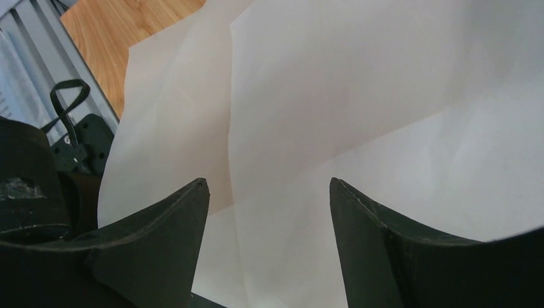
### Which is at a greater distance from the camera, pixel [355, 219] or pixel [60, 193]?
Pixel [60, 193]

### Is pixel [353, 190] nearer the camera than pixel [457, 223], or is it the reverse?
Pixel [353, 190]

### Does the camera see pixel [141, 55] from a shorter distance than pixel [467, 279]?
No

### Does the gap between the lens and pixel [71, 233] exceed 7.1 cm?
Yes

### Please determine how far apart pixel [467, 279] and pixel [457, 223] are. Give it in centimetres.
17.9 cm

